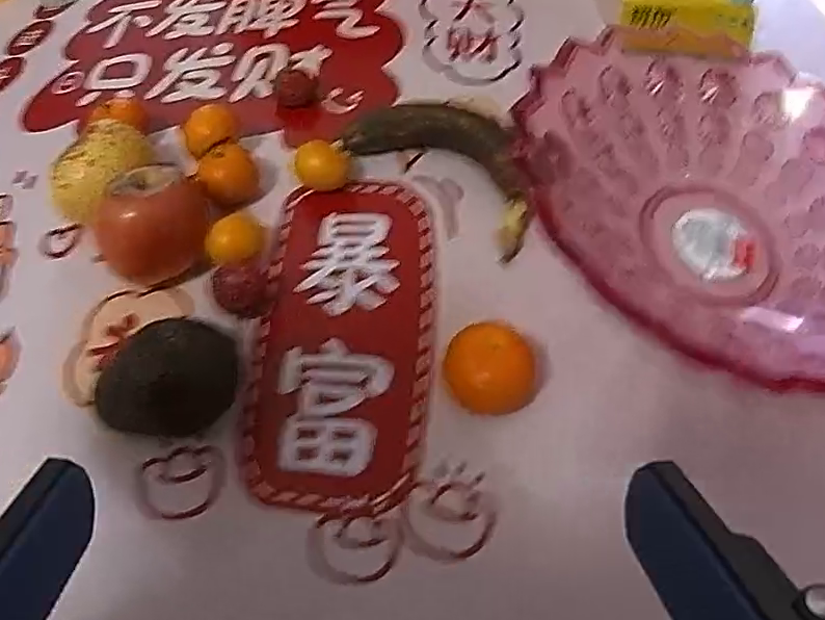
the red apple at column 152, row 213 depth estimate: 33.2 cm
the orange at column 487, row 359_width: 4.4 cm
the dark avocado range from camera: 28.1 cm
